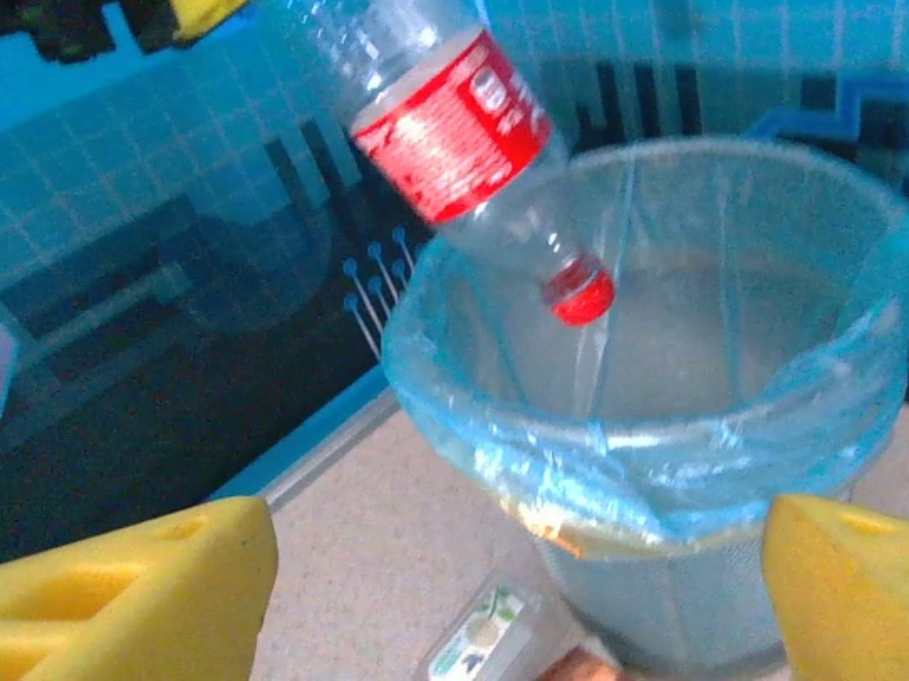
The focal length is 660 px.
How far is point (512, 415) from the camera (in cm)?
28.9
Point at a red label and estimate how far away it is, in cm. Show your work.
Location: (462, 136)
Endpoints: (396, 185), (524, 84)
Apparent size = √((524 − 396)² + (185 − 84)²) = 163 px
True size ≈ 6.0 cm
Depth = focal length × true size ÷ apparent size = 660 × 6.0 ÷ 163 = 24.3 cm
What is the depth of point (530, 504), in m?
0.30
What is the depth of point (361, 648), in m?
0.52
